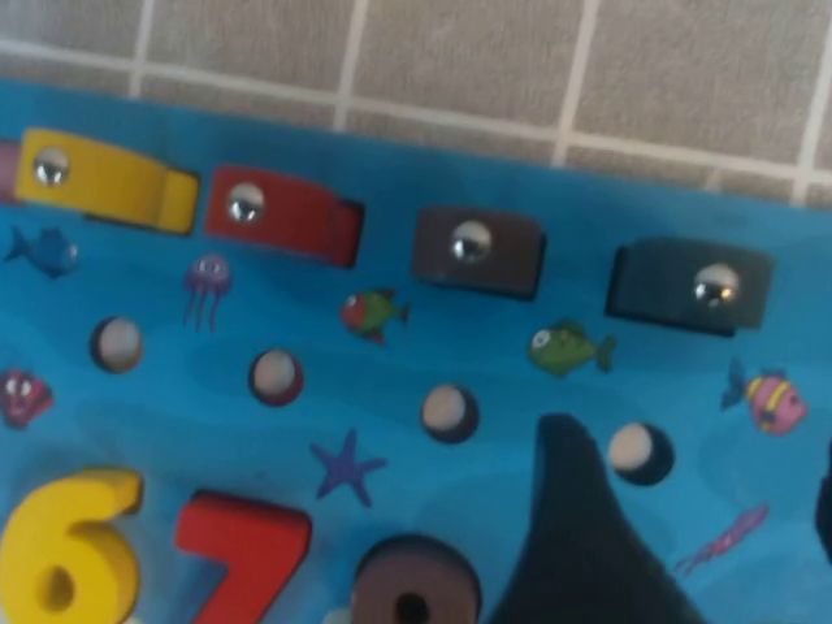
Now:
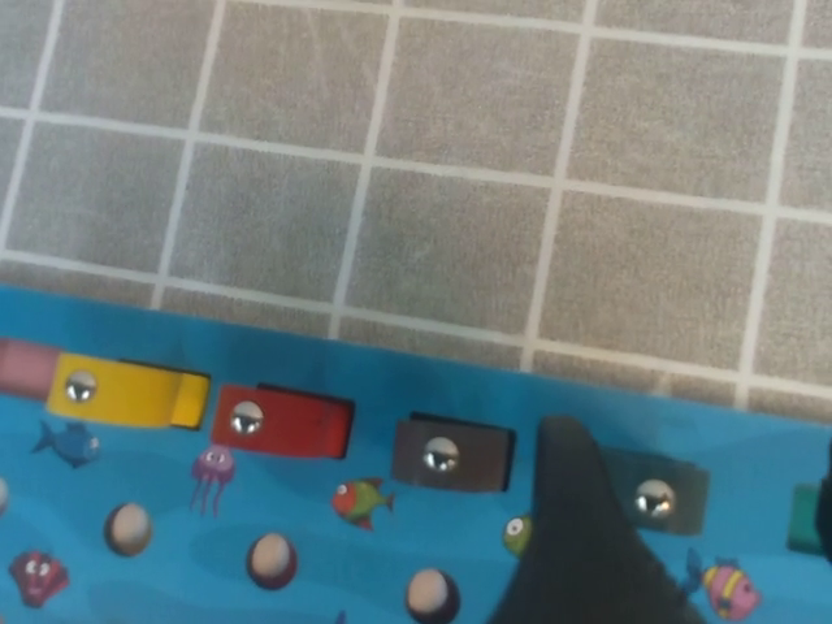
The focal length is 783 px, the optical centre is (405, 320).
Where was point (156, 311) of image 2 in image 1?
[135, 100]
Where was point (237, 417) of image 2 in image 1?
[234, 202]
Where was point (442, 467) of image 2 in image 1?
[471, 258]
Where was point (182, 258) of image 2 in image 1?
[162, 38]
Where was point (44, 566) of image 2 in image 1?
[26, 385]
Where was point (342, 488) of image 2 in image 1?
[351, 299]
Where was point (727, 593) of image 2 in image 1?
[771, 405]
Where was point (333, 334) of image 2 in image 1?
[338, 128]
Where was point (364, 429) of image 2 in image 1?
[375, 234]
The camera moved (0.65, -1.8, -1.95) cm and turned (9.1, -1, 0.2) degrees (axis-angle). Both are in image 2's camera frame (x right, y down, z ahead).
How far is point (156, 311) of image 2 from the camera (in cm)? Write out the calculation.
Same point in image 1: (135, 100)
Lens distortion: small
Without the rotation = (135, 100) rotated by (-9.1, 1, -0.2) degrees = (158, 231)
Disparity in y = 231 - 311 = -80 px
Pixels from centre = 231 - 320 = -89 px
Depth = (focal length · move down - pixels from centre · move ahead) / disparity = (783 · (-1.8) - (-89) · (-1.95)) / (-80) = (-1409.4 - 173.55) / (-80) = -1582.95 / (-80) = 19.8 cm
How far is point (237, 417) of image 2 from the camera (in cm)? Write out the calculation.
Same point in image 1: (234, 202)
Lens distortion: small
Without the rotation = (234, 202) rotated by (-9.1, 1, -0.2) degrees = (250, 328)
Disparity in y = 328 - 417 = -89 px
Pixels from centre = 328 - 320 = 8 px
Depth = (focal length · move down - pixels from centre · move ahead) / disparity = (783 · (-1.8) - 8 · (-1.95)) / (-89) = (-1409.4 - (-15.6)) / (-89) = -1393.8 / (-89) = 15.7 cm
